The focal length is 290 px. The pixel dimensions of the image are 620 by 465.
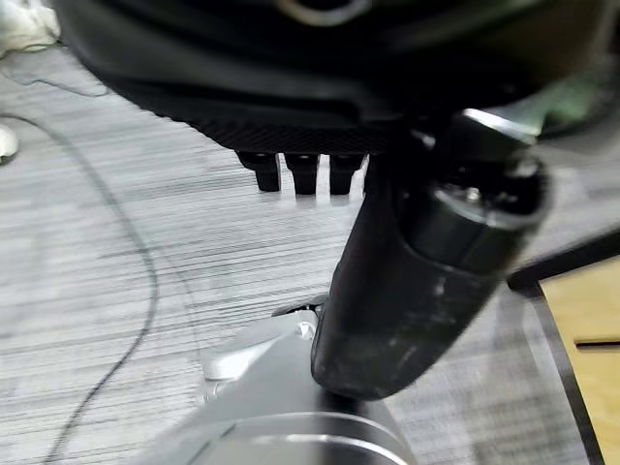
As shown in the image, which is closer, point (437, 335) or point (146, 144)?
point (437, 335)

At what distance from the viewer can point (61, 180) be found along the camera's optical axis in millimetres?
714

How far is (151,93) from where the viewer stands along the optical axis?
0.05 meters

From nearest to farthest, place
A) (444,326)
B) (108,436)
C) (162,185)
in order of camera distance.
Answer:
(444,326)
(108,436)
(162,185)

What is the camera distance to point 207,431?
0.12 meters

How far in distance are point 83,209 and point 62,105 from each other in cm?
33.9

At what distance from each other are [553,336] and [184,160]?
3.016 feet

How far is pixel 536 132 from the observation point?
4.8 cm

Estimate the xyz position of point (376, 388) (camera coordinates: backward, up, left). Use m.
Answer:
(-0.085, -0.042, -0.015)

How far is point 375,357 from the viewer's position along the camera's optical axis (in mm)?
76

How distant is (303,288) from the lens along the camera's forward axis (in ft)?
2.10

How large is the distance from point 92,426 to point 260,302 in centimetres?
37.7

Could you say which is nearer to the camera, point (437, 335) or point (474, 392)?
point (437, 335)

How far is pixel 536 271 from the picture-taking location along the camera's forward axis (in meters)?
0.54

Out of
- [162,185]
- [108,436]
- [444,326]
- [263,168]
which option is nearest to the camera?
[444,326]

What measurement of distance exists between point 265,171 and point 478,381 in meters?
0.64

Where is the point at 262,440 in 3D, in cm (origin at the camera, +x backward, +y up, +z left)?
(-10.9, -7.2, 2.3)

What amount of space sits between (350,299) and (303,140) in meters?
0.04

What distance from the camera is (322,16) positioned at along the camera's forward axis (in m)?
0.04

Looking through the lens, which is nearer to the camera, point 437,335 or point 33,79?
point 437,335

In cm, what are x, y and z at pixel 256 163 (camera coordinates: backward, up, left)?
(-11.1, 3.1, 2.6)

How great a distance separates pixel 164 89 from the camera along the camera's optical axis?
0.156 feet

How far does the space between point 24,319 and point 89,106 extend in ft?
1.82
